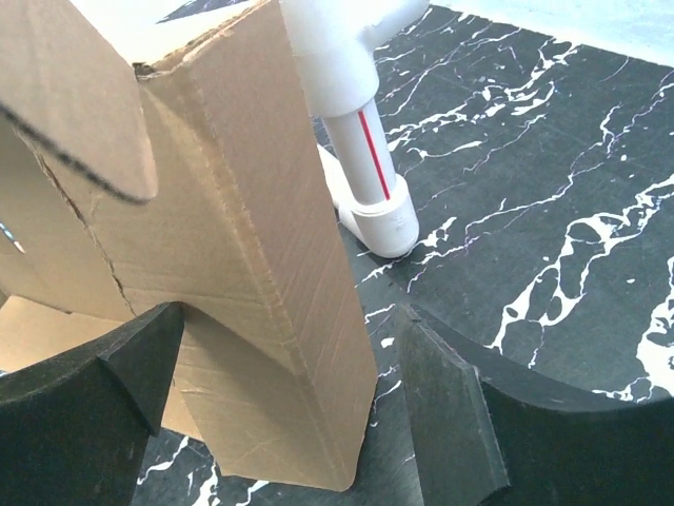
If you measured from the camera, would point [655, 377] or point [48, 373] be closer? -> Point [48, 373]
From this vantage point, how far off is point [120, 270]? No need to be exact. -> 0.14 meters
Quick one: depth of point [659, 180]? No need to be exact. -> 0.26 meters
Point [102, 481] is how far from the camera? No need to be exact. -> 0.09 meters
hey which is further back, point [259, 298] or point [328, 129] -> Point [328, 129]
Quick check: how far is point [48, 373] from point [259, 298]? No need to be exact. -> 0.06 meters
